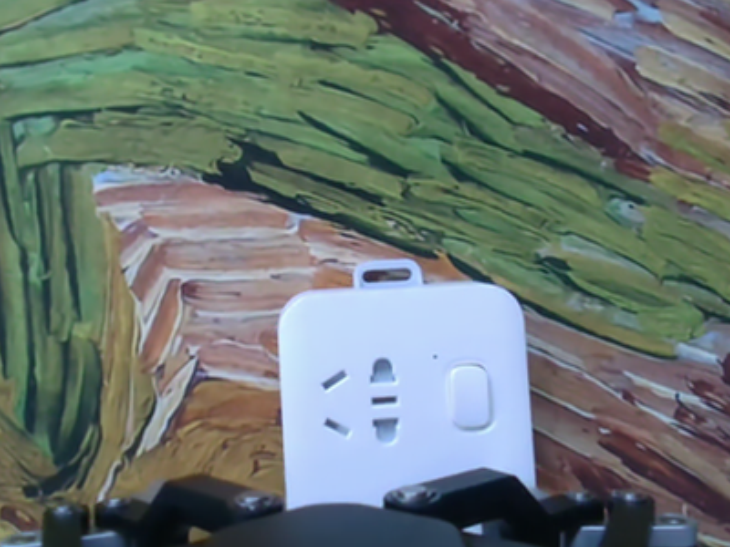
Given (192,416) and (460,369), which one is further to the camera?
(192,416)

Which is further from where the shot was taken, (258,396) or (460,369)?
(258,396)

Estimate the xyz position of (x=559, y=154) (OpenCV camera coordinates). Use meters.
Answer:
(0.064, -0.039, 0.272)

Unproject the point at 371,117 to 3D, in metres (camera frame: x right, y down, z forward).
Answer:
(0.002, -0.050, 0.265)

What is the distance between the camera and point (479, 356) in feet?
0.778

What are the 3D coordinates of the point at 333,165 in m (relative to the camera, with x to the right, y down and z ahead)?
(-0.010, -0.035, 0.264)

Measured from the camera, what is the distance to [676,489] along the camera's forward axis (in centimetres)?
27.5

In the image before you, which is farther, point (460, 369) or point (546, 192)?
point (546, 192)

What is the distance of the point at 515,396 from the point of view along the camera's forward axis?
0.780 feet

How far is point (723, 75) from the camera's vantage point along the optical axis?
276 millimetres

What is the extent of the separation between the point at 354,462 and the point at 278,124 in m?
0.108

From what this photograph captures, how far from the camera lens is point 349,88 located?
265mm

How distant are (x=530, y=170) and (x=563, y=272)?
35 mm

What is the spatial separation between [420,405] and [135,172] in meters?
0.115

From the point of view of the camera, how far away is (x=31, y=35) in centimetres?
25.6

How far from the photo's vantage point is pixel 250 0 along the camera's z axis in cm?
26.2

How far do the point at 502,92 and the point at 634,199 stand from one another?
0.056 m

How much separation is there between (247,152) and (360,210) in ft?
0.134

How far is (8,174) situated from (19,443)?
8.4 cm

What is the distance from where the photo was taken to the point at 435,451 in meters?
0.235

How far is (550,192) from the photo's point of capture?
0.890ft
